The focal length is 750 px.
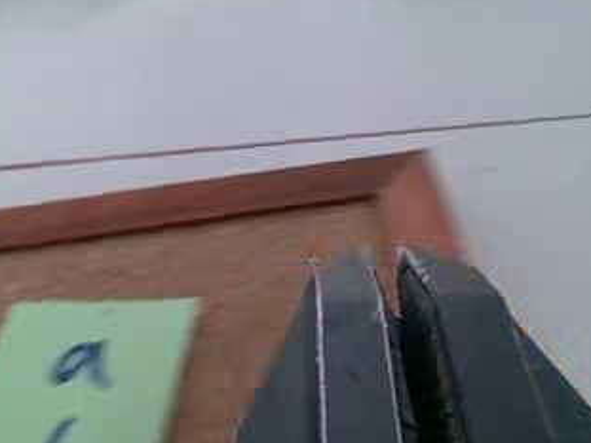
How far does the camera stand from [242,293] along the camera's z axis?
0.655ft

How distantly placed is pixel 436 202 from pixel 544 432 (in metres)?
0.15

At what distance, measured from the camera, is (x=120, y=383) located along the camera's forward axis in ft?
0.59

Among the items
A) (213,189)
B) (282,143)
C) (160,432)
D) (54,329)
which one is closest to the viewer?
(160,432)

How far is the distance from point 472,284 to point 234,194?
0.497 ft

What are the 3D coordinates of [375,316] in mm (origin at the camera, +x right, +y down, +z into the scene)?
(8, 10, 77)

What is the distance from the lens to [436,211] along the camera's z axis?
0.21m

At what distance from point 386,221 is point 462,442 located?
15.1cm

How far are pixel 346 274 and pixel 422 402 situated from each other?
0.061ft

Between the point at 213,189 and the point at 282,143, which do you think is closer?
the point at 213,189

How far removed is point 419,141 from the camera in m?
0.26

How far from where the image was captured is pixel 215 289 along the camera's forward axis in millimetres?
201

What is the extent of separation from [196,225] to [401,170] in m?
0.06

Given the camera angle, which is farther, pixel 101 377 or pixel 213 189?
pixel 213 189

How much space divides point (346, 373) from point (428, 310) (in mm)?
13

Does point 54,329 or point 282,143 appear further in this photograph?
point 282,143

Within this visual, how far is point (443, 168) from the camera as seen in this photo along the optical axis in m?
0.25

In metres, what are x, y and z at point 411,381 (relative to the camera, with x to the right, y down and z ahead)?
(0.012, 0.016, 0.075)

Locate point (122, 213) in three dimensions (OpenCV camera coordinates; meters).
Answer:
(-0.053, -0.002, 0.227)

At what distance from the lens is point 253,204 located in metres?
0.22

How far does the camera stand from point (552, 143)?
0.833ft

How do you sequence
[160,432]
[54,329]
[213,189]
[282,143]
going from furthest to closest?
1. [282,143]
2. [213,189]
3. [54,329]
4. [160,432]

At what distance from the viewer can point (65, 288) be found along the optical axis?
20.8 centimetres
